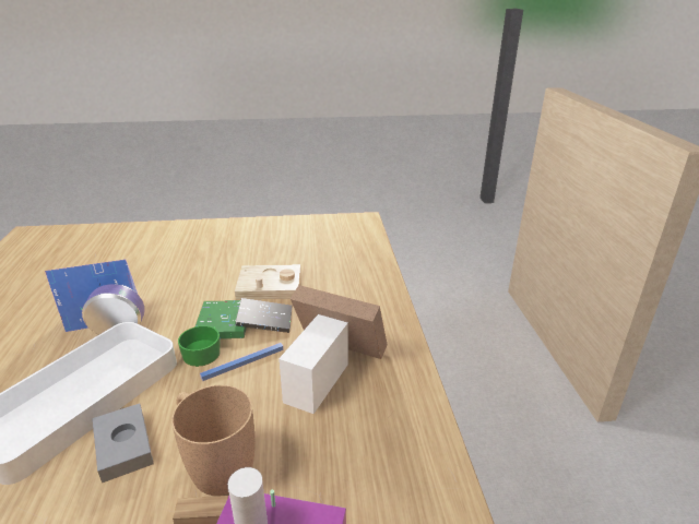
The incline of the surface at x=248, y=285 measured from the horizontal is 1°.
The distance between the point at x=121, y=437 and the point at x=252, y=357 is 20.2 cm.
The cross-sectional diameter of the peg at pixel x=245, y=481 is 3.1 cm.
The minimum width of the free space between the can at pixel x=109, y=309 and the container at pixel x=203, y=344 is 7.9 cm.
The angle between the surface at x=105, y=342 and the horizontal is 90°.
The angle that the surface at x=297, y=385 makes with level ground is 90°.
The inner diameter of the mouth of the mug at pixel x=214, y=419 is 8.1 cm.
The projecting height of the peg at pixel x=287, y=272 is 0.9 cm.
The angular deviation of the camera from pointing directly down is 60°.
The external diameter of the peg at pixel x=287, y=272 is 2.8 cm.
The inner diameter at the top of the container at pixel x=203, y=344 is 5.6 cm.
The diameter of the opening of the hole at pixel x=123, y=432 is 2.8 cm.
